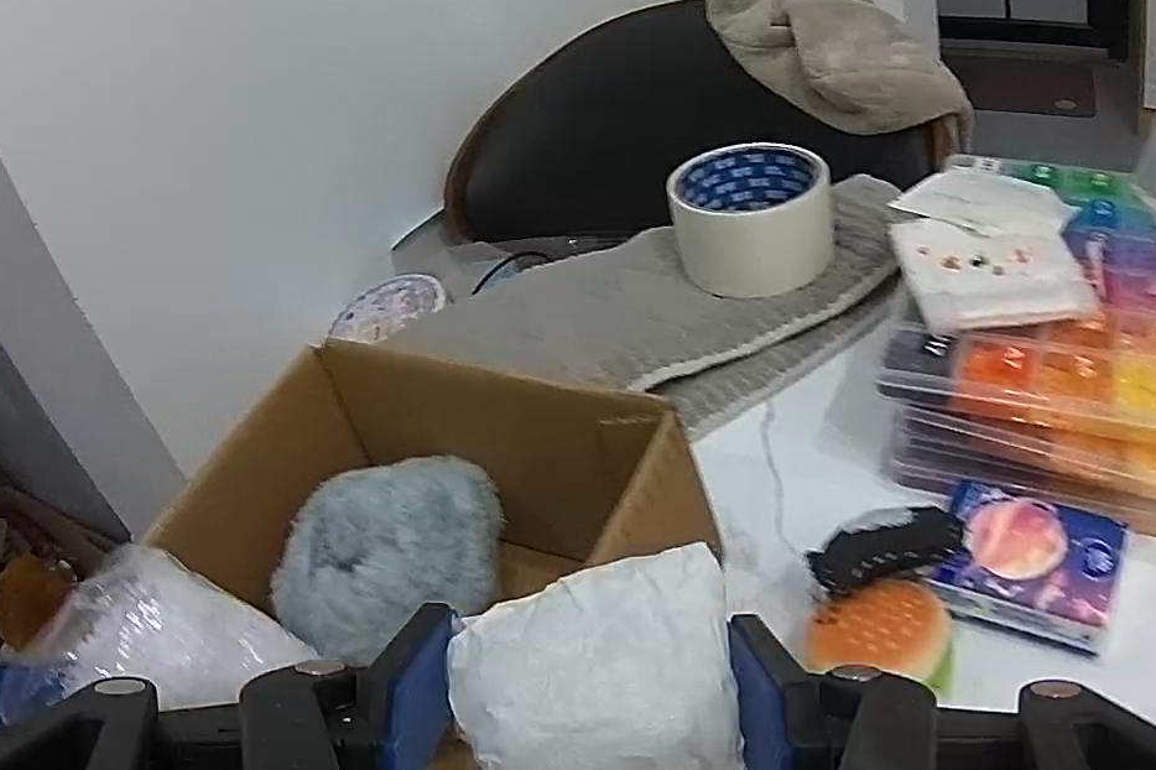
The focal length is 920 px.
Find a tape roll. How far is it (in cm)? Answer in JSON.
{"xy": [753, 216], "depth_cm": 44.2}
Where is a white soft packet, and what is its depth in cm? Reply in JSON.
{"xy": [603, 706], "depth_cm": 12.1}
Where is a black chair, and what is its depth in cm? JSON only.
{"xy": [616, 123], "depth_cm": 88.3}
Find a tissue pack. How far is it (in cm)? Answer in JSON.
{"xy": [1031, 560], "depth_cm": 29.9}
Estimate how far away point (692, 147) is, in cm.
87.0
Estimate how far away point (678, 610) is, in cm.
12.8
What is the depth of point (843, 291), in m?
0.457
